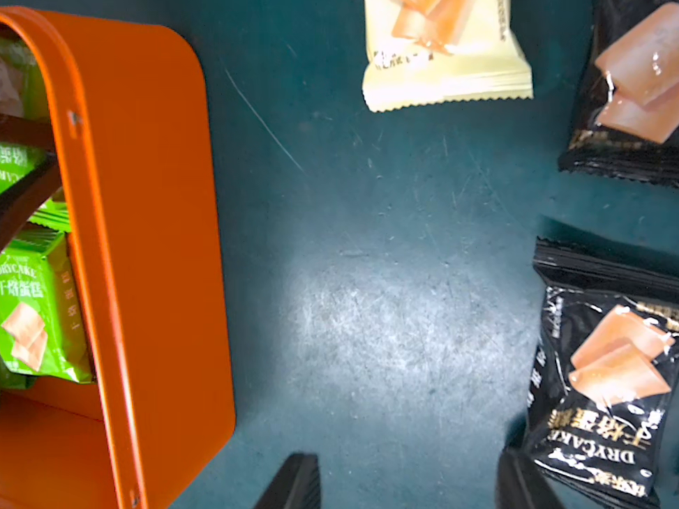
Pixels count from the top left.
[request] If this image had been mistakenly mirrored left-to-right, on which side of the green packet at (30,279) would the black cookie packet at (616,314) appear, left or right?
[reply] Left
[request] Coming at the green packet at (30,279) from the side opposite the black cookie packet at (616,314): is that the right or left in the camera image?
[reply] Left
